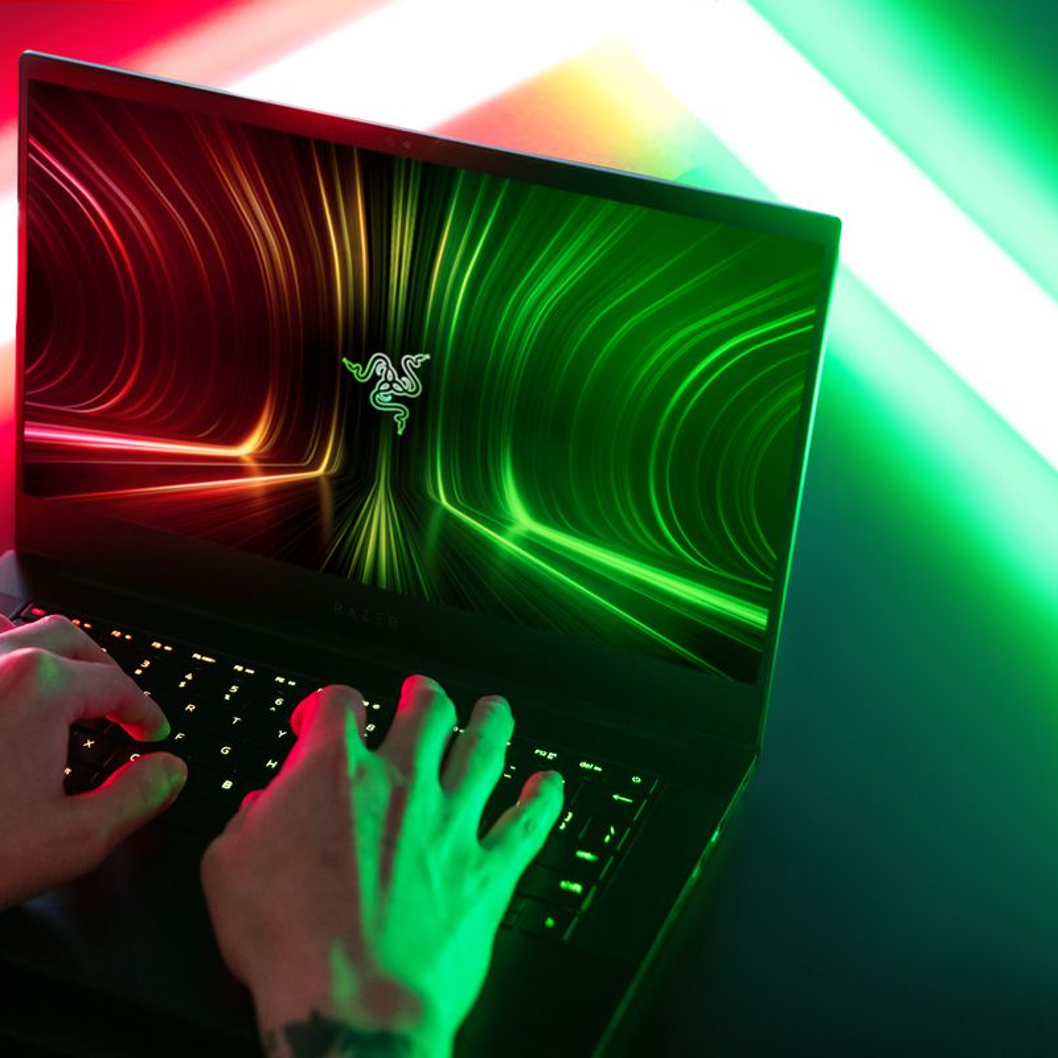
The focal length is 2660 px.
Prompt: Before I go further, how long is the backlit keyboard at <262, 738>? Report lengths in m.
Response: ~0.254 m

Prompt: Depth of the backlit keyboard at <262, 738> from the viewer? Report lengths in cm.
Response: ~104.7 cm

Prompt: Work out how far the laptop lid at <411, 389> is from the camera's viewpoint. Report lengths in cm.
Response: ~105.9 cm

